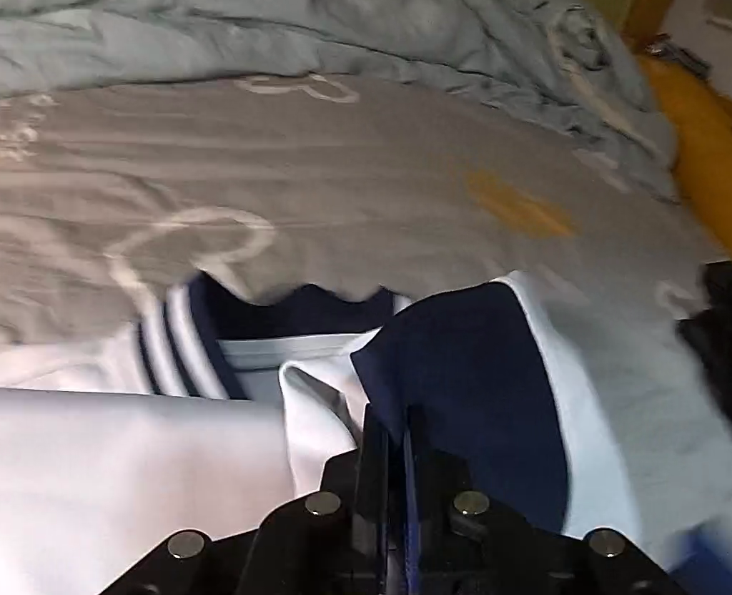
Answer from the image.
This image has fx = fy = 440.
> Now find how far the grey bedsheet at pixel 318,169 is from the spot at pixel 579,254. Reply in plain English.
Approximately 26.9 centimetres.
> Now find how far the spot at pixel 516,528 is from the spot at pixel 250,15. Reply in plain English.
Approximately 56.6 centimetres.
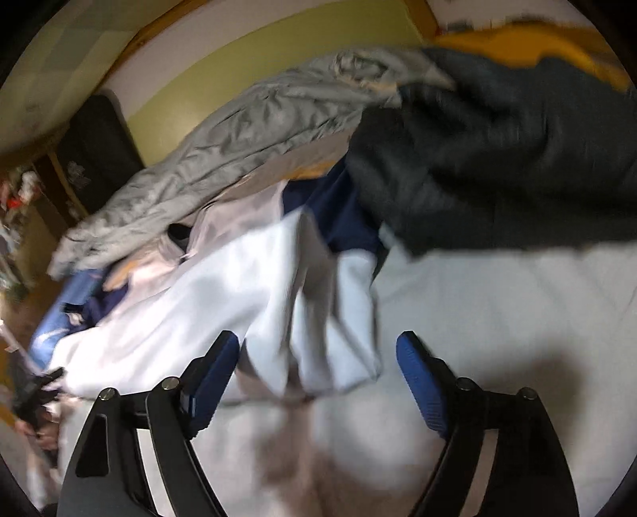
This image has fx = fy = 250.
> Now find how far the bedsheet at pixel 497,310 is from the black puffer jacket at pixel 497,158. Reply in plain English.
Approximately 7.5 centimetres.
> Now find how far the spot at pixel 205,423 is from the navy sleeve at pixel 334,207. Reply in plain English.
Approximately 18.6 centimetres.
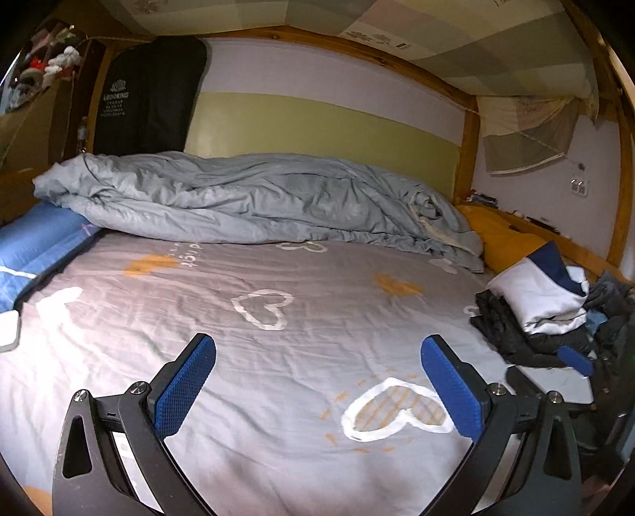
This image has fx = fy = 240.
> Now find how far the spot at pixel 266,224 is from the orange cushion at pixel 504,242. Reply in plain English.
Approximately 89.9 centimetres.
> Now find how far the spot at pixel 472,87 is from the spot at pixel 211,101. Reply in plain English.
Approximately 128.1 centimetres.
